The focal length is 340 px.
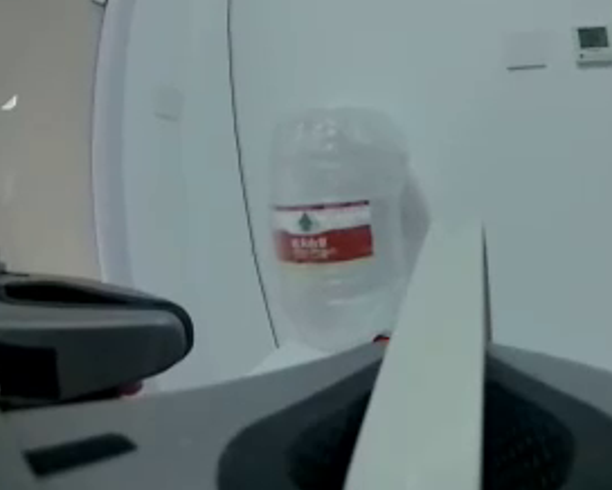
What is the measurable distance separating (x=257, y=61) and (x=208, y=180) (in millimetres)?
375

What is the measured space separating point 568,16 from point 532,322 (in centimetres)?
70.2

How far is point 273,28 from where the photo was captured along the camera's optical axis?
2.837ft

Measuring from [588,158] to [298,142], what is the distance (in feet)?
1.91

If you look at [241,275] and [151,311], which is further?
[241,275]

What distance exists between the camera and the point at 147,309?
14.9 cm

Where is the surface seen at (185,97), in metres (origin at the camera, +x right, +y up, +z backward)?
(-0.402, 0.442, -1.051)

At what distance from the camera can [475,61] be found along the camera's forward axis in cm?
59.5

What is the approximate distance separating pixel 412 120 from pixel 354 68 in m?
0.20

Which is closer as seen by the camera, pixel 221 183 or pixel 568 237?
pixel 568 237

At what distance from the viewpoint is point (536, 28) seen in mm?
506

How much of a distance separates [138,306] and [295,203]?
1.475 ft

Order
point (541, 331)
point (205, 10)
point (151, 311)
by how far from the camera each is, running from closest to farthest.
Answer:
point (151, 311)
point (541, 331)
point (205, 10)

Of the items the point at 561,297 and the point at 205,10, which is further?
the point at 205,10

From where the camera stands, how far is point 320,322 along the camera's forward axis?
0.66 metres

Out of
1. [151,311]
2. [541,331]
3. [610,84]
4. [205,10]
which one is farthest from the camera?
[205,10]

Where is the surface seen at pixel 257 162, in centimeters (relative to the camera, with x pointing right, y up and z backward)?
(-13.8, 21.9, -94.5)

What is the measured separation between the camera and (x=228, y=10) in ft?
3.10

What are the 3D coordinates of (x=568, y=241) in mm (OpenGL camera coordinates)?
(531, -15, -564)

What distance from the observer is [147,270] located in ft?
3.27

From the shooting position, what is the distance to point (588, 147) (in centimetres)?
50.2

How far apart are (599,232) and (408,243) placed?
42.9 centimetres

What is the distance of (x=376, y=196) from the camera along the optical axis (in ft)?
1.90
